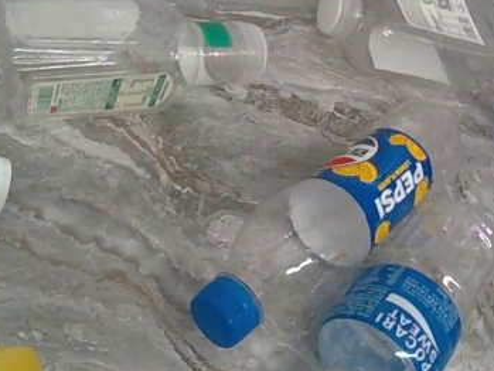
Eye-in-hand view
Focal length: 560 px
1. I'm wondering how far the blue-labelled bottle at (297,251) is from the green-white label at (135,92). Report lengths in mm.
130
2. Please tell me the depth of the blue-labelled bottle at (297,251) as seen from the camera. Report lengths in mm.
277
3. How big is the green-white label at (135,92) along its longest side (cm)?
7.7
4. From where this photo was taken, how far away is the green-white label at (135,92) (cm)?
31.4
